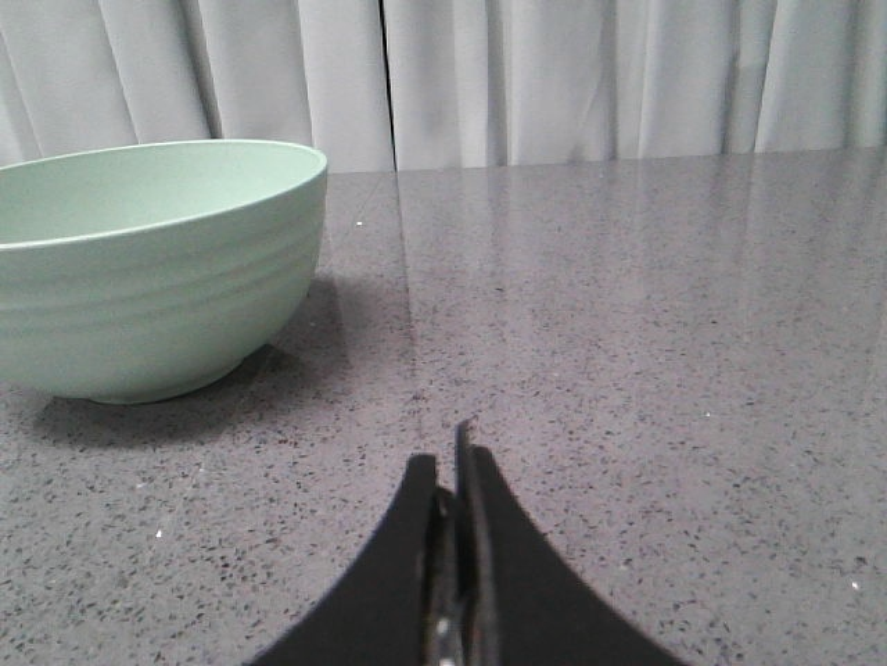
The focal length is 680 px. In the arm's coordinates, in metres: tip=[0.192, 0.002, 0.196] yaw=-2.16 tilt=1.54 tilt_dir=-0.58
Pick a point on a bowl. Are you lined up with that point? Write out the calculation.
Bowl: pixel (137, 278)
Spot straight below the gripper: below the picture
Error right in the picture ≈ -0.114 m
Error up in the picture ≈ 0.140 m
Picture right, in the arm's axes = (cos(yaw), sin(yaw)) = (cos(-2.16), sin(-2.16)) = (-0.556, -0.831)
Picture up, in the arm's axes = (-sin(yaw), cos(yaw)) = (0.831, -0.556)
Move = error right * picture right + error up * picture up = -0.114 * (-0.556, -0.831) + 0.140 * (0.831, -0.556) = (0.180, 0.017) m
New position = tip + move = (0.192, 0.002) + (0.180, 0.017) = (0.372, 0.019) m
Distance to move = sqrt(0.180^2 + 0.017^2) = 0.181 m
Lined up (within 0.02 m)? 0.181 >= 0.02, so no
